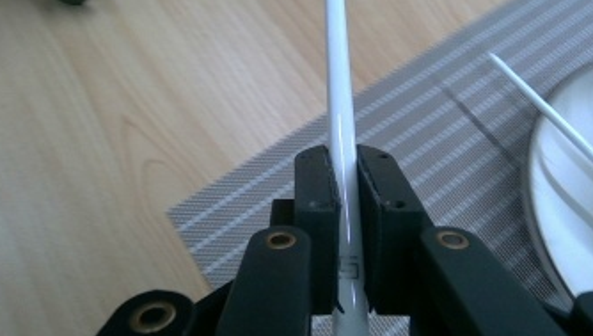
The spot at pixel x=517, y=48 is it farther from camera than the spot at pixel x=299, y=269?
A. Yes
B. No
A. Yes
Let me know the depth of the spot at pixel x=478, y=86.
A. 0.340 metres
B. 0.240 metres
B. 0.240 metres
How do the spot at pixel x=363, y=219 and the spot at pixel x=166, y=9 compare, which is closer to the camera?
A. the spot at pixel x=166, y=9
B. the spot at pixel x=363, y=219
B. the spot at pixel x=363, y=219
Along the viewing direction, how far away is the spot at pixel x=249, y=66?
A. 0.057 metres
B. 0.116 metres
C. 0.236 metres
C. 0.236 metres
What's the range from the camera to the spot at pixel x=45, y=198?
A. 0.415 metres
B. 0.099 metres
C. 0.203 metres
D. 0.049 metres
C. 0.203 metres
